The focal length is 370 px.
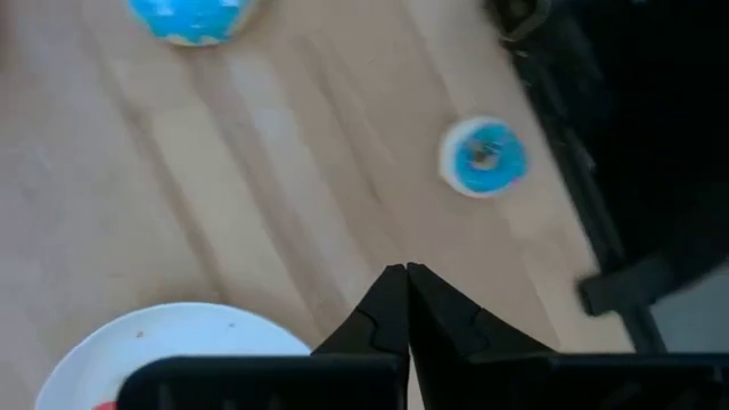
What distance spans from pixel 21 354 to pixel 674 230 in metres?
0.438

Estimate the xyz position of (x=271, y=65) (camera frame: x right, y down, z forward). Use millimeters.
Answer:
(-60, -90, 230)

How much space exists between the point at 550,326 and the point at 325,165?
0.189 m

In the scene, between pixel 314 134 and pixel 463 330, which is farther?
pixel 314 134

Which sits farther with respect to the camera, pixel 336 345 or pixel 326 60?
pixel 326 60

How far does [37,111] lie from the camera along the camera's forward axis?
225 millimetres

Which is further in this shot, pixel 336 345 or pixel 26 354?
pixel 26 354

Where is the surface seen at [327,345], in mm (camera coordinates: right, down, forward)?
(-7, 23, 62)

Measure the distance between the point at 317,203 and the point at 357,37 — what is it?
0.355 feet

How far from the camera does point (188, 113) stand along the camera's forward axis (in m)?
0.229

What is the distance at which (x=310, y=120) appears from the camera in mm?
234

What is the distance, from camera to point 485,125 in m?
0.218

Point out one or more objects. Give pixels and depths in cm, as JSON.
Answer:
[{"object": "tiny blue donut", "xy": [484, 158], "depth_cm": 22.2}]

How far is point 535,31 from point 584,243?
14.3cm

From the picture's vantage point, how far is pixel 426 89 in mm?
238

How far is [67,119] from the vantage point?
22.6cm

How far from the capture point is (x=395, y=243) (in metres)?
0.240

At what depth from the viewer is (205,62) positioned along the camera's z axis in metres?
0.228
